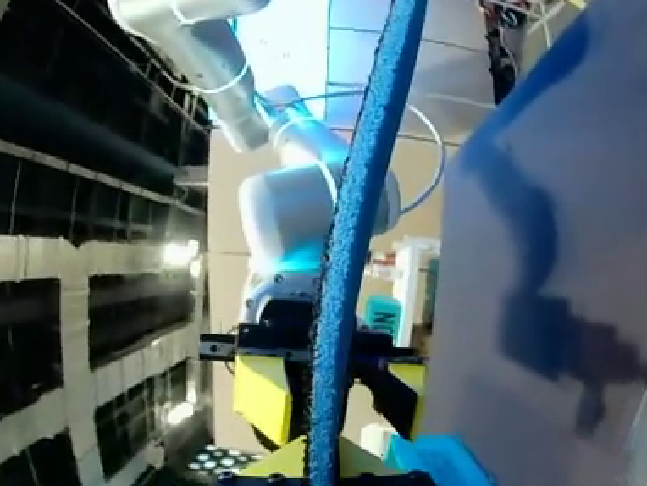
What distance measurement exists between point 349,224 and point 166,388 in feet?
22.96

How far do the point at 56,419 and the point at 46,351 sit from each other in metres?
0.95

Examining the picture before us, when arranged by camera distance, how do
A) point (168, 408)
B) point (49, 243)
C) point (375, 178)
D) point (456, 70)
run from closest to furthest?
point (375, 178), point (456, 70), point (49, 243), point (168, 408)

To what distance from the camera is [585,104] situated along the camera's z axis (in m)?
0.32

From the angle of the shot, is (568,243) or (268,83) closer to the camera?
(568,243)

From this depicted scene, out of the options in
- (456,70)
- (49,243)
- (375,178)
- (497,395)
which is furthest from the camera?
(49,243)

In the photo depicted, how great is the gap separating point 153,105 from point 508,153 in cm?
572.5

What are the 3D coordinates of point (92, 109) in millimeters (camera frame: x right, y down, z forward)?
(-2961, -1881, 3747)

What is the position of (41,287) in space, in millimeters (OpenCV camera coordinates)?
(-3445, 374, 3367)

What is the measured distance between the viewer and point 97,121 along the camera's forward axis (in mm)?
3891

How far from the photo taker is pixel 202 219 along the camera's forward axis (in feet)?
22.03

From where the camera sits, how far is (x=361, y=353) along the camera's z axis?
0.21 metres

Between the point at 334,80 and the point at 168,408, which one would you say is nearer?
the point at 334,80

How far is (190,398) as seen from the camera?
251.21 inches

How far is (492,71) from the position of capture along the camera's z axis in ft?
7.05

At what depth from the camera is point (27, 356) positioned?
3056 mm

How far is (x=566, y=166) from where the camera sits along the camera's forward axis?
37.3 centimetres

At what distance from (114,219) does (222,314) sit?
11.207ft

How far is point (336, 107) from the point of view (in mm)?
2099

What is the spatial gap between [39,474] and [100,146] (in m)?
4.45

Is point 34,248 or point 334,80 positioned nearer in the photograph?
point 334,80

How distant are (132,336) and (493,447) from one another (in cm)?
584.1

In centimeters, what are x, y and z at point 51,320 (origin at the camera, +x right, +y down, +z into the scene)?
(-344.1, 82.3, 349.5)
